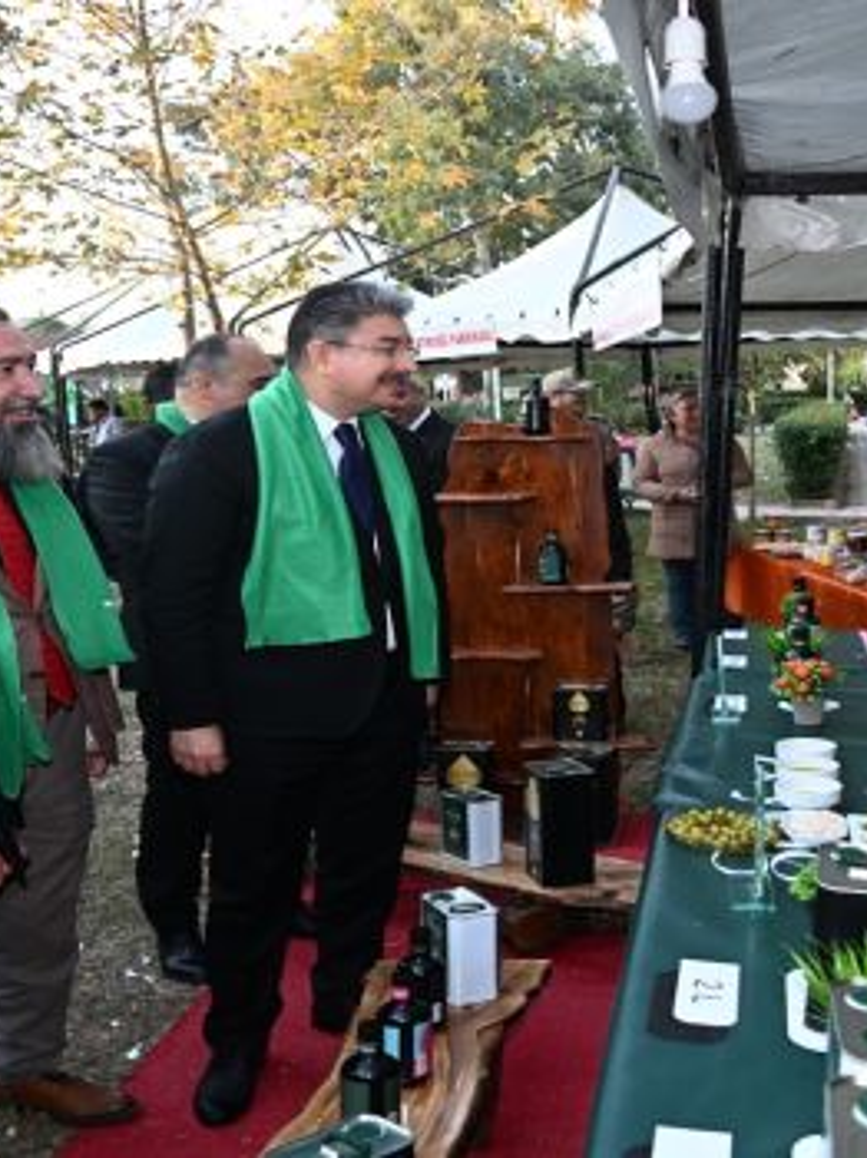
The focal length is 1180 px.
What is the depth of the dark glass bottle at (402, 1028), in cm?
236.4
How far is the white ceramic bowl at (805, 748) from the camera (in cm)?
268.0
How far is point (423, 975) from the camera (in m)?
2.49
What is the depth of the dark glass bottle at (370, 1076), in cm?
208.6
